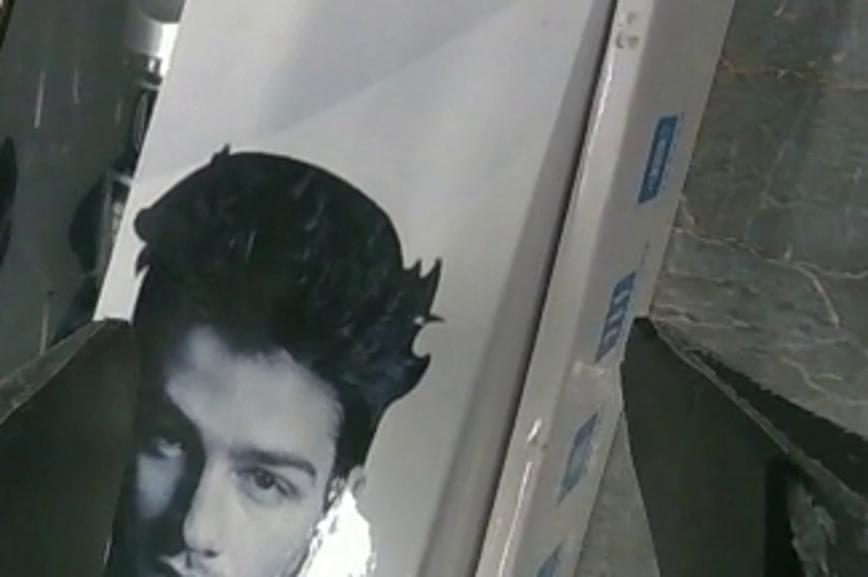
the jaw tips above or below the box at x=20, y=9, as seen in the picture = below
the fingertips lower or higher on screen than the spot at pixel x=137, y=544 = higher
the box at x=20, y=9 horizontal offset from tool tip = 7.1 cm left
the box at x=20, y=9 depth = 20.4 cm
